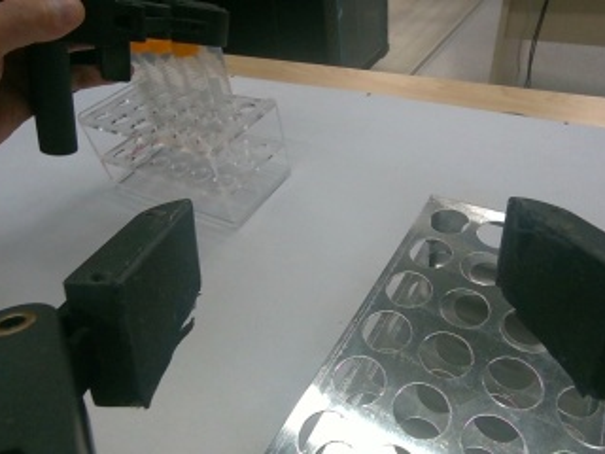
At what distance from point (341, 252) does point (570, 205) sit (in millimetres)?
174

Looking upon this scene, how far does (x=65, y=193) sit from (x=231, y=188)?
194 mm

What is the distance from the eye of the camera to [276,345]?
0.814ft

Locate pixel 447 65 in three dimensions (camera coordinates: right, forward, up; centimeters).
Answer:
(74.6, 208.0, 83.3)

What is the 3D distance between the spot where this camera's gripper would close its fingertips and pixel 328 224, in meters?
0.207

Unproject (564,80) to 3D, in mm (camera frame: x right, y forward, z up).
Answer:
(1183, 1794, 662)

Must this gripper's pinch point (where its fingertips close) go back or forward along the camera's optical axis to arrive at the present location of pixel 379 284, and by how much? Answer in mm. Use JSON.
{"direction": "forward", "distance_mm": 66}

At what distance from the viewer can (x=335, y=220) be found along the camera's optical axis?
12.64 inches

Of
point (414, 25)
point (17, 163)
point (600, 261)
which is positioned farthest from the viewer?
point (414, 25)

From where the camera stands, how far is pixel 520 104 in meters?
0.441

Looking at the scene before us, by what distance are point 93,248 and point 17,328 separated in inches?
11.83

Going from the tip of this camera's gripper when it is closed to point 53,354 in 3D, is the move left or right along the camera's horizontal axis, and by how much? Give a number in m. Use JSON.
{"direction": "left", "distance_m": 0.048}

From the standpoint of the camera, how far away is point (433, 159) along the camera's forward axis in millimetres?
359

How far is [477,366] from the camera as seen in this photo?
144 millimetres

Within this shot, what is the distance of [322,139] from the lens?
0.409 metres

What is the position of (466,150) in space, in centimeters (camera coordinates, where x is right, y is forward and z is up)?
(14.7, 36.3, 6.9)

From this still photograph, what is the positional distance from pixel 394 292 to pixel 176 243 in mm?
111

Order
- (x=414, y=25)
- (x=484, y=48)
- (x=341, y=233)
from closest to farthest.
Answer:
(x=341, y=233), (x=484, y=48), (x=414, y=25)

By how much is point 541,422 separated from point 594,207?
0.226m

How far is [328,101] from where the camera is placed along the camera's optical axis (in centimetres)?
46.7

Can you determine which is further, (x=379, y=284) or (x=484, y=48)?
(x=484, y=48)

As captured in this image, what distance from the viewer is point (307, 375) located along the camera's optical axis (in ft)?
0.758

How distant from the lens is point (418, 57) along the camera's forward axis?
218.8 centimetres

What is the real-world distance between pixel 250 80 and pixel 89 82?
10.44 inches

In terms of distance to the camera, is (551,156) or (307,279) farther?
(551,156)

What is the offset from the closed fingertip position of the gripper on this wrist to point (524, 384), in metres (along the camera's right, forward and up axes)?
(0.063, 0.025, -0.048)
